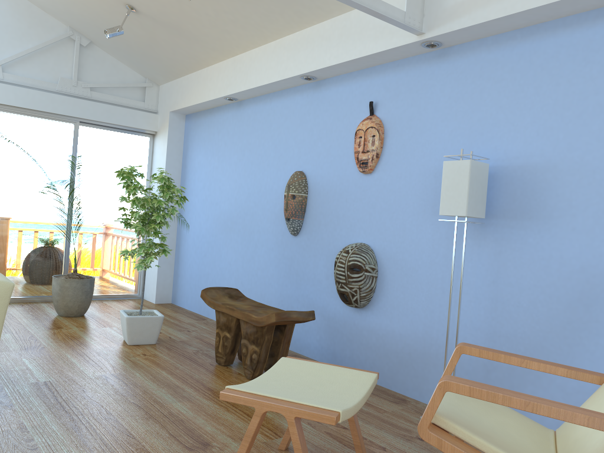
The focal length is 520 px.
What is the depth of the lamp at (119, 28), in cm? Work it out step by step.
Opposite edges: (134, 7), (107, 38)
Real size ≈ 36.9 cm
Apparent size = √((134 - 107)² + (38 - 7)²) = 41 px
Depth = focal length · real size / apparent size = 520 · 36.9 / 41 = 468.0 cm
